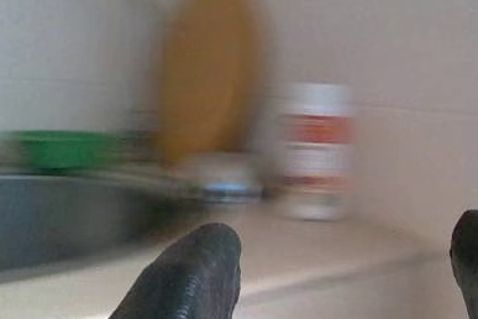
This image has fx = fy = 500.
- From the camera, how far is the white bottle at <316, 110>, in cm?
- 49.3 cm
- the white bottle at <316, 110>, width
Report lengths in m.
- 0.069 m
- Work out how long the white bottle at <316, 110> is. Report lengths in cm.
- 13.4 cm
